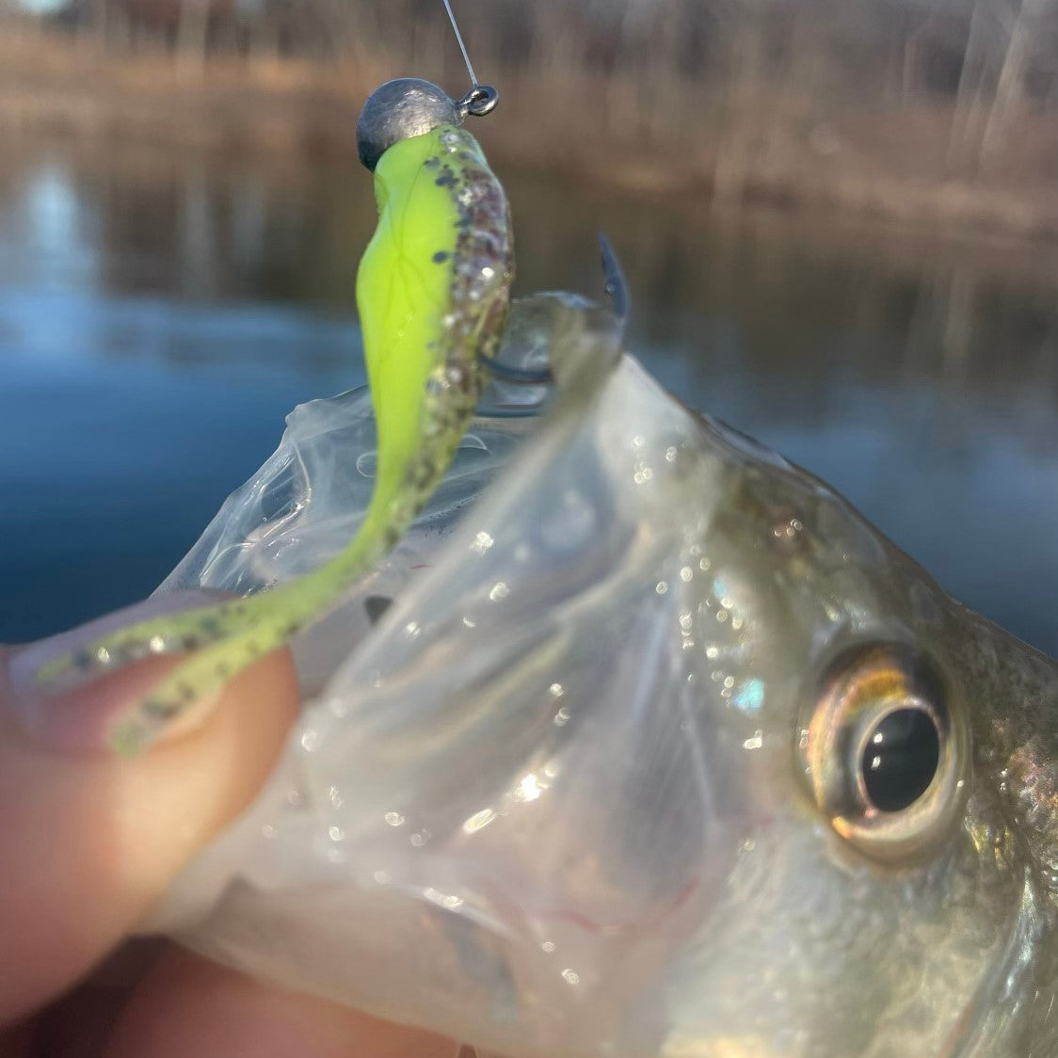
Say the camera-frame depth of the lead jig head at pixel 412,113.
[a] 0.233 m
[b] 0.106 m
b
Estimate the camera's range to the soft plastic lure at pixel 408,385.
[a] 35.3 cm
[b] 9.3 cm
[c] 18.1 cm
b
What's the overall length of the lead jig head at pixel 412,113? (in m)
0.010 m
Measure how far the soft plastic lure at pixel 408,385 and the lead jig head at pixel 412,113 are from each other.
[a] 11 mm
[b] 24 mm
b
